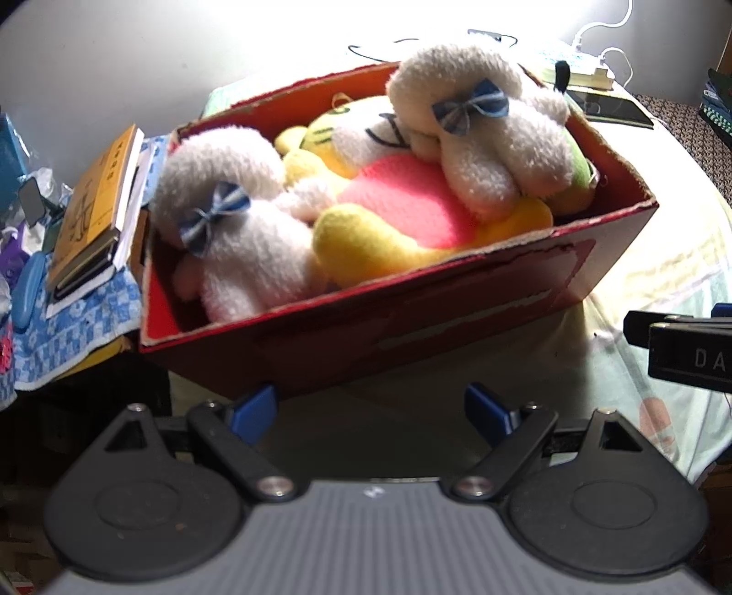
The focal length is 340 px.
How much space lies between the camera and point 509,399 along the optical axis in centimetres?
22.7

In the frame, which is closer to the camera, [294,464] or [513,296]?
[513,296]

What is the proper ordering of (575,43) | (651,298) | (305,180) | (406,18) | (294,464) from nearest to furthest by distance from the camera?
(305,180)
(294,464)
(651,298)
(575,43)
(406,18)

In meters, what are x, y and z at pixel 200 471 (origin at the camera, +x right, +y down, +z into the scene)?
(-0.037, 0.035, 0.058)

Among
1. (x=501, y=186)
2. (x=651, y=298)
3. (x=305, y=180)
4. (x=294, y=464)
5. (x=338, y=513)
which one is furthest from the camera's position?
(x=651, y=298)

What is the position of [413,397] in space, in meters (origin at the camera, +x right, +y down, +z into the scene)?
(0.025, 0.067, 0.235)

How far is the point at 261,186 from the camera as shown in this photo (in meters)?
0.161

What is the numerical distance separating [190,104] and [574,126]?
64.5cm

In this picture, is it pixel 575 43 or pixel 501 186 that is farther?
pixel 575 43

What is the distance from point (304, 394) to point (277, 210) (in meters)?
0.138

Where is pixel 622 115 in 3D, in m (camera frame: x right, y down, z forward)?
(0.387, -0.297, 0.370)

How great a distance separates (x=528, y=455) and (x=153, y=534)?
8.1 centimetres

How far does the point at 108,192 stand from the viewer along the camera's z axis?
1.093 ft

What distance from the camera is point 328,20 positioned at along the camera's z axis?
446mm

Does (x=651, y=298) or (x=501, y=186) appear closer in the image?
(x=501, y=186)

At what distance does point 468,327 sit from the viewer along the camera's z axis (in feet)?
0.683

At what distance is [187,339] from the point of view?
127mm

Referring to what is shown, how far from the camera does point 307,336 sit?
0.151 m

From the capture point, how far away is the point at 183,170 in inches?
5.39

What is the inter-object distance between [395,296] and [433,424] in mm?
124

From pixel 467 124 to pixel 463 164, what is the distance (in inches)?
0.86

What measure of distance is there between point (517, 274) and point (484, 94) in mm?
96

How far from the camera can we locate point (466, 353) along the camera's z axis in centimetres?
24.5
